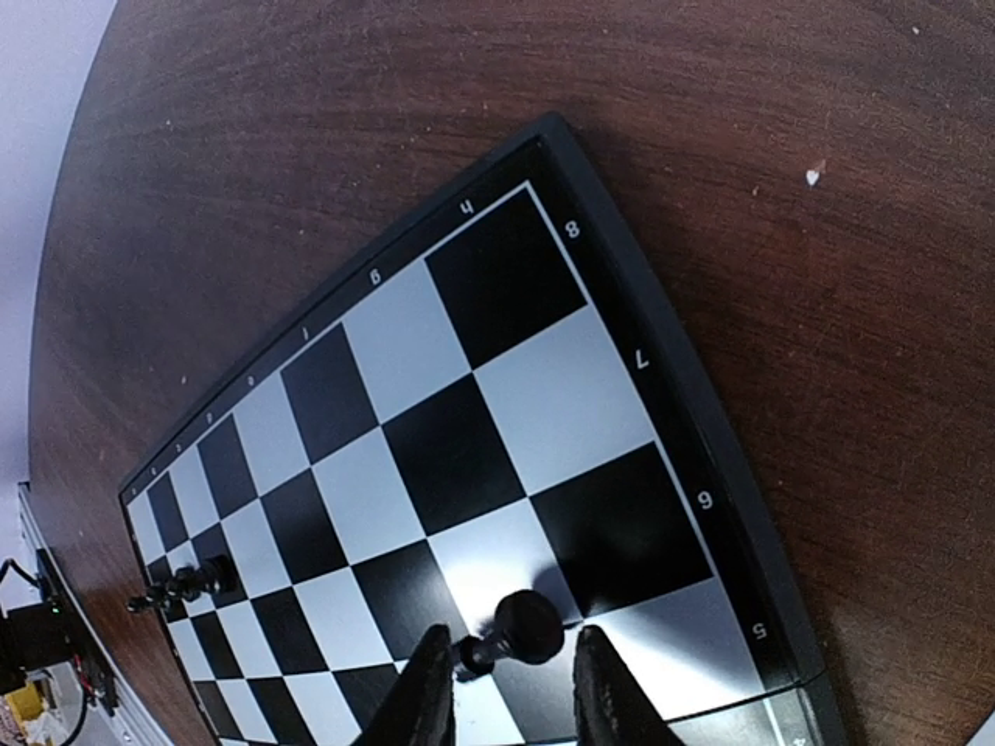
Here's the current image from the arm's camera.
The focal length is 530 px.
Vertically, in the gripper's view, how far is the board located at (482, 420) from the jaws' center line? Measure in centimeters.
A correction of 2.7 centimeters up.
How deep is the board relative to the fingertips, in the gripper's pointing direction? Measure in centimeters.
About 4.4 centimeters, forward only.
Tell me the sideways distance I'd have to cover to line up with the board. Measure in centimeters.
For the board: 0.7 centimeters to the left.
